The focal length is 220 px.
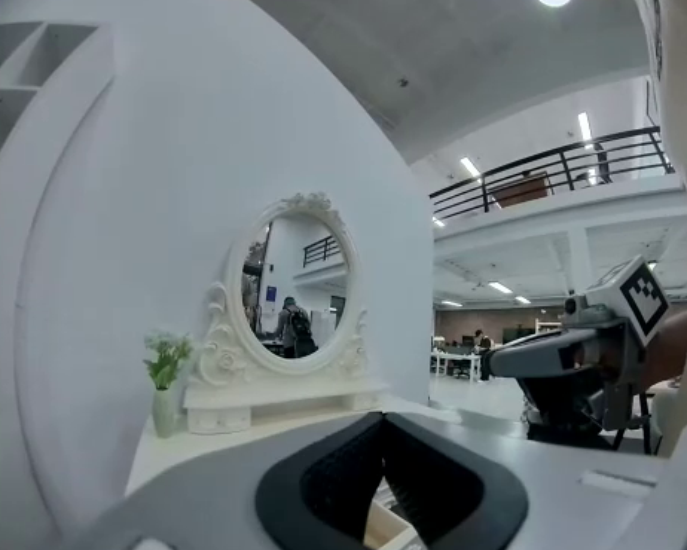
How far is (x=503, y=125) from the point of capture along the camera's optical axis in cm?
352.5

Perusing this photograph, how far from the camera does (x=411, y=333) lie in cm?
126.1

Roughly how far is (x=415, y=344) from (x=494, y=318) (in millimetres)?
6095

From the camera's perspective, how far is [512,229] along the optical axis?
8.574 ft

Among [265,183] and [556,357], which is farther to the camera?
[265,183]

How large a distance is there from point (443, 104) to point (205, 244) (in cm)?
532.7

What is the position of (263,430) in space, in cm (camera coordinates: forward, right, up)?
(58.1, -25.9, -46.0)

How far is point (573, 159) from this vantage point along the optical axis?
1.995 metres

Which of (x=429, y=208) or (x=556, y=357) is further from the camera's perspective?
(x=429, y=208)

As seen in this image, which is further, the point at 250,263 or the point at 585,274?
the point at 585,274

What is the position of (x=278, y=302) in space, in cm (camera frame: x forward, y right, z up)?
(86.6, -25.2, -10.3)

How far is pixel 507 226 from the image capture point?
2.678 m

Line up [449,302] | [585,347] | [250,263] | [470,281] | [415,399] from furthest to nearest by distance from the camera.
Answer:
[449,302], [470,281], [415,399], [250,263], [585,347]

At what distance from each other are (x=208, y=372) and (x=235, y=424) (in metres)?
0.191

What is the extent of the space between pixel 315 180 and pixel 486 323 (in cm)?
676.2

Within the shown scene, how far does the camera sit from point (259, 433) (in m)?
0.560

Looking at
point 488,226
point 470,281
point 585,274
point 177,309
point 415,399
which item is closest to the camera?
point 177,309

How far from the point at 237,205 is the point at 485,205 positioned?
11.821ft

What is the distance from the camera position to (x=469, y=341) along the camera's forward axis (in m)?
5.776

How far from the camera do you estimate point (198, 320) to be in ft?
2.300

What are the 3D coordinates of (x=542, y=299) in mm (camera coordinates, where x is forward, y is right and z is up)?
(5006, 5789, -568)

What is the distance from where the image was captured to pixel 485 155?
4443 mm

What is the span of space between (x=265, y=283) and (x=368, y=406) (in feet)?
2.117
